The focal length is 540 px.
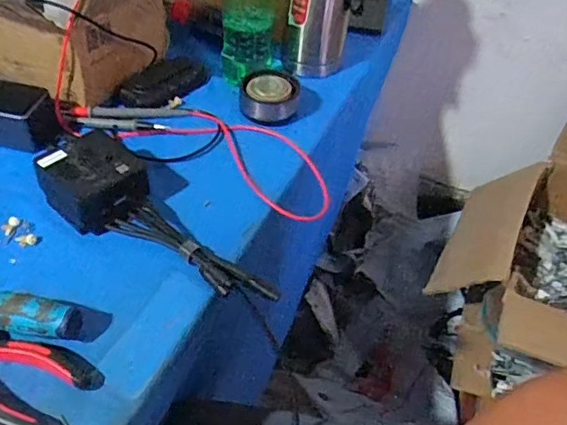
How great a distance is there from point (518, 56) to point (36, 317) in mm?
818

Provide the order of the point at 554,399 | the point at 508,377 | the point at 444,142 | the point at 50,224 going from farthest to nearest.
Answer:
the point at 444,142 → the point at 508,377 → the point at 50,224 → the point at 554,399

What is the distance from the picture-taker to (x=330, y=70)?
68.9 centimetres

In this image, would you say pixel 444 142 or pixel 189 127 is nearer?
pixel 189 127

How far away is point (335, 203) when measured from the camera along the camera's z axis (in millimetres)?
974

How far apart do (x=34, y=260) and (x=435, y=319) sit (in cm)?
82.3

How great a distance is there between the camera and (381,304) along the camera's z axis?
1070 millimetres

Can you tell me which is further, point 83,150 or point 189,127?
point 189,127

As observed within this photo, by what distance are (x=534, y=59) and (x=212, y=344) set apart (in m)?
0.687

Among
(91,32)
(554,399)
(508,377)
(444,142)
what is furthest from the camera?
(444,142)

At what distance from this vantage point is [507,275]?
774 mm

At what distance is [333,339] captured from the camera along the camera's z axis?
1.062 meters

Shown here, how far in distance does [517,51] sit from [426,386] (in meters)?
0.605

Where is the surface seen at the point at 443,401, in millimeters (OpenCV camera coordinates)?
(295, 352, 1013)

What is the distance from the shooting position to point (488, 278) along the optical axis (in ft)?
2.566

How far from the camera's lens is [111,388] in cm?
37.9

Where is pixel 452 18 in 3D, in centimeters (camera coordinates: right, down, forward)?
(24.7, -28.5, 83.5)

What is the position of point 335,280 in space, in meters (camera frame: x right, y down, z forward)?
(0.099, 0.132, 1.045)

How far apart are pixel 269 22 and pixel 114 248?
0.321 meters

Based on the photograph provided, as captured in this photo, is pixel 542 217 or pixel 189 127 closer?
pixel 189 127

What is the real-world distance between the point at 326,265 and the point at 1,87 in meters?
0.645

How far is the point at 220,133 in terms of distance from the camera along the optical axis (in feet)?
1.924

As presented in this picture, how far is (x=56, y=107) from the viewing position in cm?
57.8
